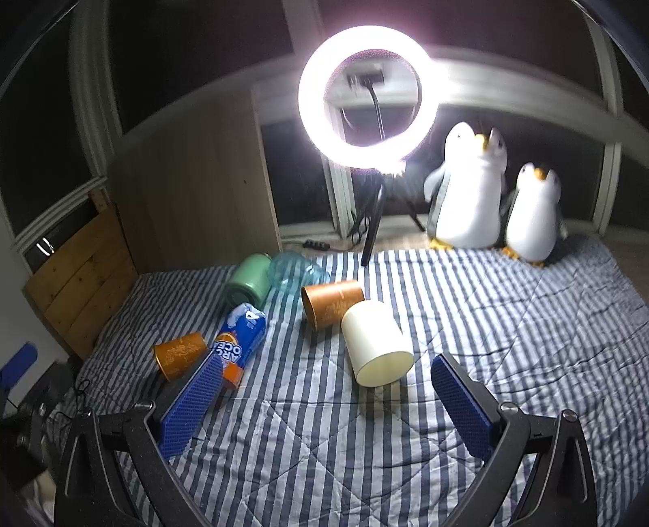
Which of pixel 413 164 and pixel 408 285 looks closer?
pixel 408 285

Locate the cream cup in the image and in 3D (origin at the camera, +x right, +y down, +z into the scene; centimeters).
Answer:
[377, 347], at (6.0, 7.7, 28.0)

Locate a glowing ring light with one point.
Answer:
[367, 95]

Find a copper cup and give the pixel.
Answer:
(331, 304)

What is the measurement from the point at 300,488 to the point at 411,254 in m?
0.473

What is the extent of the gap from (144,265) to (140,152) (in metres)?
0.376

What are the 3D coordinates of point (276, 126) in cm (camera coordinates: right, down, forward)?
(-12.5, -38.5, 53.2)

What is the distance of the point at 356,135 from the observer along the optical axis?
511 millimetres

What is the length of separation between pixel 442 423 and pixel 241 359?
0.287m

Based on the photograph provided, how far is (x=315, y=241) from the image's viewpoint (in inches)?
25.18

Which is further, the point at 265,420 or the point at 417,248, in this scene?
the point at 417,248

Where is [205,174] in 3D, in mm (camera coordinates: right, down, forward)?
(-290, -253, 510)

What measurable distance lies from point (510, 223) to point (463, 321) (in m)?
0.281

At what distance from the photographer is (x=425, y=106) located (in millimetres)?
362

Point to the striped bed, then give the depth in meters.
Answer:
[507, 324], 0.329 meters

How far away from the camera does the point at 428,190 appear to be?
0.520 meters

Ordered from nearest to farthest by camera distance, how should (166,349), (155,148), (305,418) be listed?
1. (305,418)
2. (166,349)
3. (155,148)

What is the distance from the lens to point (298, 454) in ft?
0.828

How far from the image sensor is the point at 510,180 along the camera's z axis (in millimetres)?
434

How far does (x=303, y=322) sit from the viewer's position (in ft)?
1.410

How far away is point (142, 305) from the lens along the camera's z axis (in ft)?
1.813
